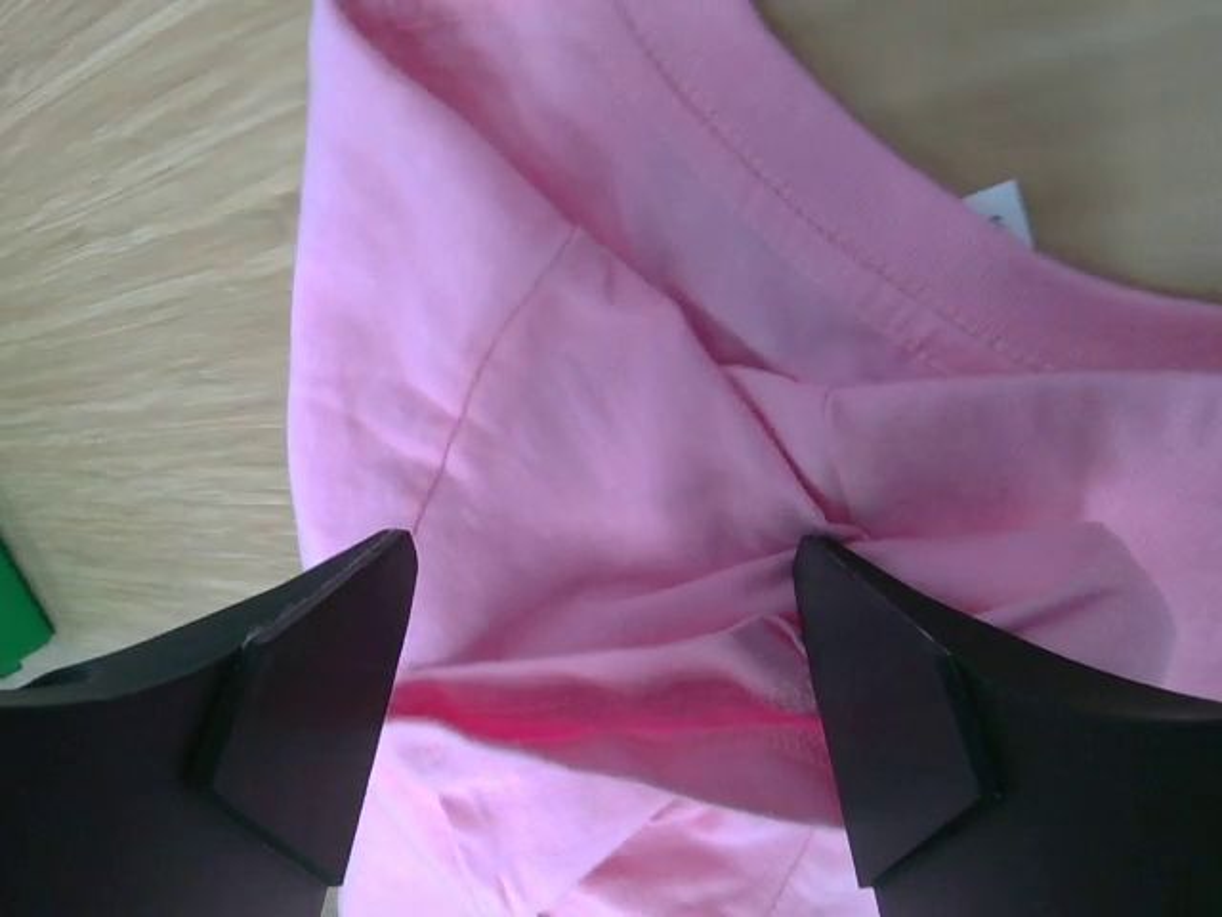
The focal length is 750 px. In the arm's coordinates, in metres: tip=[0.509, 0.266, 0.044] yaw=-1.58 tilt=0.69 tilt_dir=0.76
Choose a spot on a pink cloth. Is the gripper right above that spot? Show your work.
Pink cloth: pixel (631, 344)
Going straight down, the gripper lands at: (614, 535)
Gap right in the image ≈ 0.001 m
Gap up in the image ≈ 0.039 m
Image right, in the arm's axes = (cos(yaw), sin(yaw)) = (cos(-1.58), sin(-1.58)) = (-0.009, -1.000)
Image up, in the arm's axes = (-sin(yaw), cos(yaw)) = (1.000, -0.009)
Move = gap right * image right + gap up * image up = 0.001 * (-0.009, -1.000) + 0.039 * (1.000, -0.009) = (0.039, -0.001) m
Goal = tip + move = (0.509, 0.266) + (0.039, -0.001) = (0.548, 0.265) m
Distance to move = sqrt(0.039^2 + (-0.001)^2) = 0.039 m
Lined up (within 0.02 m)? 0.039 >= 0.02, so no
